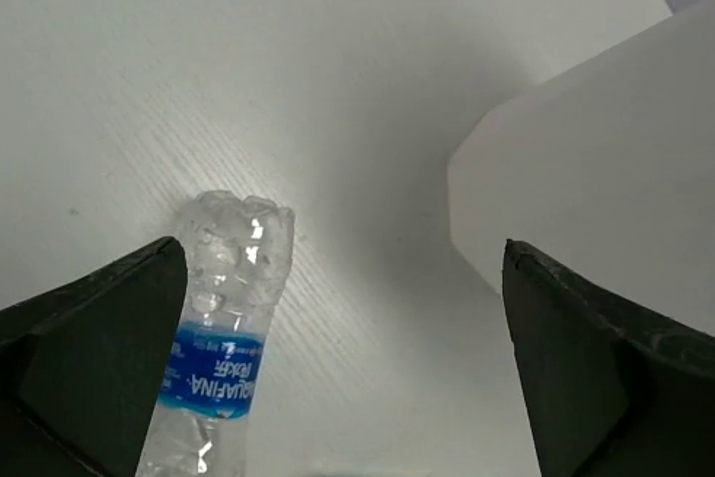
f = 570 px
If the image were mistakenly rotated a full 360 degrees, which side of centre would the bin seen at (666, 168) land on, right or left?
right

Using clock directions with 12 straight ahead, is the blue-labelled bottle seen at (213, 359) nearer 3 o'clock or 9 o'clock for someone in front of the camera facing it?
3 o'clock

